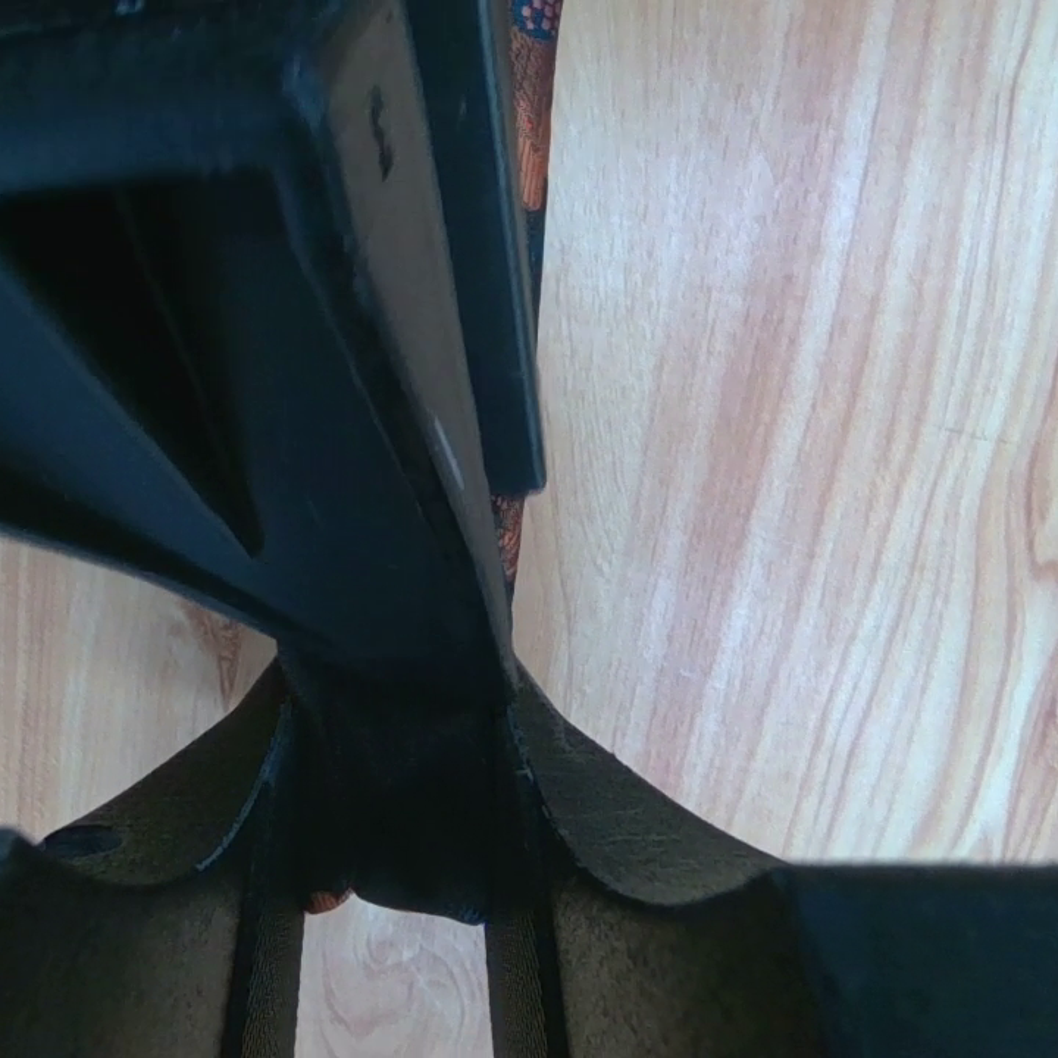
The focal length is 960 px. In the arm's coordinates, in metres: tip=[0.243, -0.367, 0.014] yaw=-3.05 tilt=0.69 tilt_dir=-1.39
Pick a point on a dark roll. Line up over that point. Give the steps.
Dark roll: pixel (403, 828)
Where the gripper would land: (402, 660)
Offset right in the picture ≈ 0.003 m
Offset up in the picture ≈ -0.010 m
Picture right, in the arm's axes = (cos(yaw), sin(yaw)) = (cos(-3.05), sin(-3.05)) = (-0.996, -0.091)
Picture up, in the arm's axes = (-sin(yaw), cos(yaw)) = (0.091, -0.996)
Move = offset right * picture right + offset up * picture up = 0.003 * (-0.996, -0.091) + (-0.010) * (0.091, -0.996) = (-0.004, 0.010) m
Goal = tip + move = (0.243, -0.367) + (-0.004, 0.010) = (0.239, -0.357) m
Distance to move = sqrt((-0.004)^2 + 0.010^2) = 0.011 m
Lined up to begin with (within 0.02 m)? 0.011 < 0.02, so yes
